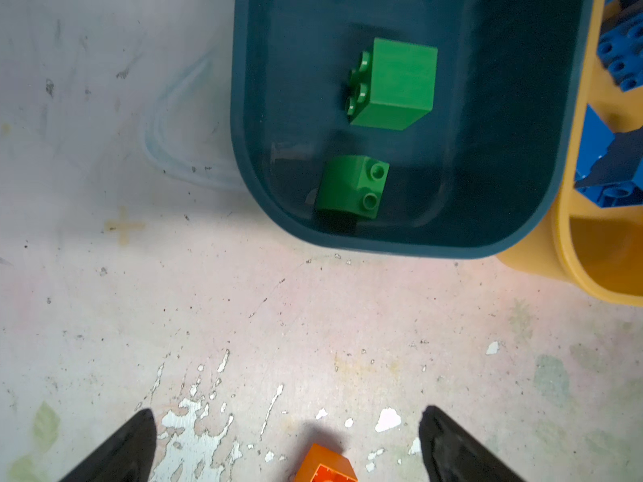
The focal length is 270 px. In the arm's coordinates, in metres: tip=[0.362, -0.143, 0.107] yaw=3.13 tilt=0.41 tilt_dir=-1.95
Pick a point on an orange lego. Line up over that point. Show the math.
Orange lego: at (324, 466)
Where the gripper would land: (263, 326)
Offset right in the image ~ 0.041 m
Offset up in the image ~ -0.091 m
Image right, in the arm's axes = (cos(yaw), sin(yaw)) = (cos(3.13), sin(3.13)) = (-1.000, 0.012)
Image up, in the arm's axes = (-sin(yaw), cos(yaw)) = (-0.012, -1.000)
Move = offset right * image right + offset up * image up = 0.041 * (-1.000, 0.012) + (-0.091) * (-0.012, -1.000) = (-0.040, 0.091) m
Target = tip + move = (0.362, -0.143) + (-0.040, 0.091) = (0.322, -0.052) m
Distance to move = sqrt((-0.040)**2 + 0.091**2) = 0.099 m
Lined up before the move (within 0.02 m)? 0.099 >= 0.02, so no
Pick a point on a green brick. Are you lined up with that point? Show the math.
Green brick: at (394, 74)
Where the gripper would land: (263, 326)
Offset right in the image ~ 0.072 m
Offset up in the image ~ 0.142 m
Image right, in the arm's axes = (cos(yaw), sin(yaw)) = (cos(3.13), sin(3.13)) = (-1.000, 0.012)
Image up, in the arm's axes = (-sin(yaw), cos(yaw)) = (-0.012, -1.000)
Move = offset right * image right + offset up * image up = 0.072 * (-1.000, 0.012) + 0.142 * (-0.012, -1.000) = (-0.074, -0.141) m
Target = tip + move = (0.362, -0.143) + (-0.074, -0.141) = (0.288, -0.284) m
Distance to move = sqrt((-0.074)**2 + (-0.141)**2) = 0.159 m
Lined up (within 0.02 m)? 0.159 >= 0.02, so no
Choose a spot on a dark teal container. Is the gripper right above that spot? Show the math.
Dark teal container: at (477, 161)
Where the gripper would land: (263, 326)
Offset right in the image ~ 0.139 m
Offset up in the image ~ 0.103 m
Image right, in the arm's axes = (cos(yaw), sin(yaw)) = (cos(3.13), sin(3.13)) = (-1.000, 0.012)
Image up, in the arm's axes = (-sin(yaw), cos(yaw)) = (-0.012, -1.000)
Move = offset right * image right + offset up * image up = 0.139 * (-1.000, 0.012) + 0.103 * (-0.012, -1.000) = (-0.140, -0.101) m
Target = tip + move = (0.362, -0.143) + (-0.140, -0.101) = (0.222, -0.244) m
Distance to move = sqrt((-0.140)**2 + (-0.101)**2) = 0.173 m
Lined up (within 0.02 m)? 0.173 >= 0.02, so no
